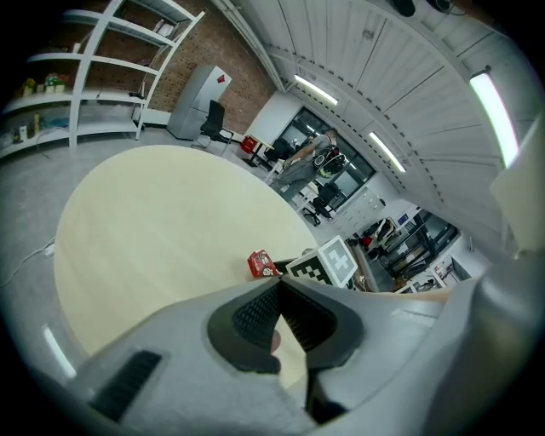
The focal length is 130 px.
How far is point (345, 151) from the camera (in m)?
3.944
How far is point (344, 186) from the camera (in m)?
4.347
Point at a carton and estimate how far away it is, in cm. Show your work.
Location: (262, 264)
Edge pixels: (251, 273), (271, 260)
Size in pixels = √((271 - 251)² + (273 - 260)²) = 24 px
Actual size ≈ 6.1 cm
Depth = focal length · actual size / size in pixels = 130 · 6.1 / 24 = 33.0 cm
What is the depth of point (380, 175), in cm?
363.9
